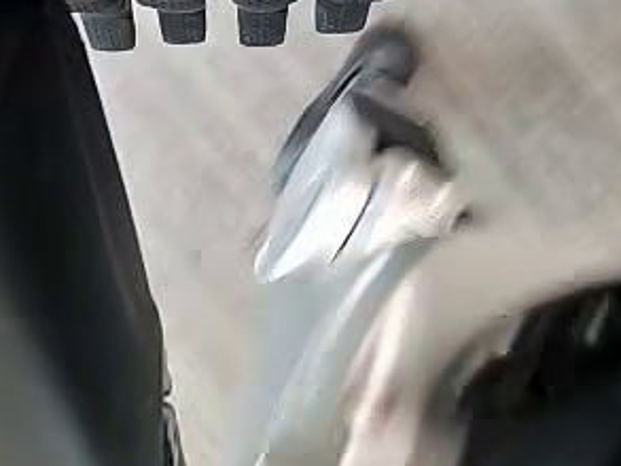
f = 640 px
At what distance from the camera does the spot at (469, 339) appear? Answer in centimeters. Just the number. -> 18.3
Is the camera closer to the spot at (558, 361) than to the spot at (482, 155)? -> Yep.
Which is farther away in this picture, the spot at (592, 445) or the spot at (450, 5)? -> spot at (450, 5)
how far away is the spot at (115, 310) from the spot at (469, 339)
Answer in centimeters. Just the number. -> 13.6
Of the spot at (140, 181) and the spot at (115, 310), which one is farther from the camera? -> spot at (140, 181)
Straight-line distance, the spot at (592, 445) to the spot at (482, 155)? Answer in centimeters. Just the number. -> 55.2
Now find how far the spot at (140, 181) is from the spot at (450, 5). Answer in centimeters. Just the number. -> 35.9
